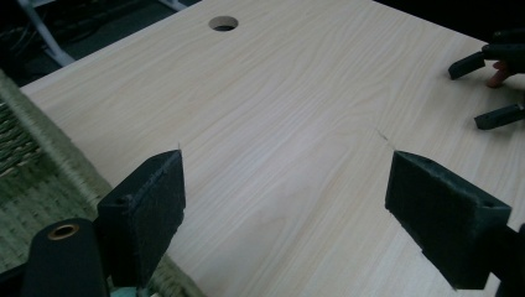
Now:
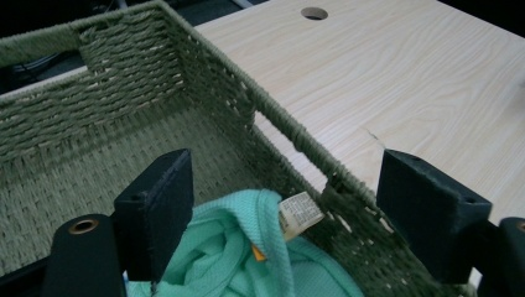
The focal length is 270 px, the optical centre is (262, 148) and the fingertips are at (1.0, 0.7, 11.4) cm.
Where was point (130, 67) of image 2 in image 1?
out of view
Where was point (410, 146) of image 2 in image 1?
[326, 169]
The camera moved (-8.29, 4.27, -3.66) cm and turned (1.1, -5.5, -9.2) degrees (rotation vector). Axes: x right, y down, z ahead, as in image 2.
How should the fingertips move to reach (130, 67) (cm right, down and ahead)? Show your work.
Same point in image 1: out of view, so can't triangulate
Estimated depth ≈ 28.3 cm
Right of the camera ≈ -14.0 cm
Down from the camera ≈ -8.6 cm
From the fingertips = (right, down, depth) - fingertips = (-14.0, -8.6, 28.3) - (1.0, 0.7, 11.4) = (-15.0, -9.3, 16.9) cm
Between the fingers? no
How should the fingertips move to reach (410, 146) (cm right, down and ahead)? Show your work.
Same point in image 1: (326, 169)
Lens distortion: small
With the camera's turn undone = (326, 169) rotated by (-1.1, 5.5, 9.2) degrees = (349, 187)
Shift in x = 349 - 410 = -61 px
Pixels from centre = 349 - 262 = 87 px
Depth = (focal length * move right - pixels from centre * move ahead) / shift = (270 * (-8.29) - 87 * (-3.66)) / (-61) = (-2238.3 - (-318.42)) / (-61) = -1919.88 / (-61) = 31.5 cm
Right of the camera = (x - centre x) * depth / focal length = (410 - 262) * 31.5 / 270 = 17.3 cm
Down from the camera = (y - centre y) * depth / focal length = (146 - 148) * 31.5 / 270 = -0.2 cm
From the fingertips = (right, down, depth) - fingertips = (17.3, -0.2, 31.5) - (1.0, 0.7, 11.4) = (16.3, -0.9, 20.1) cm
Between the fingers? no
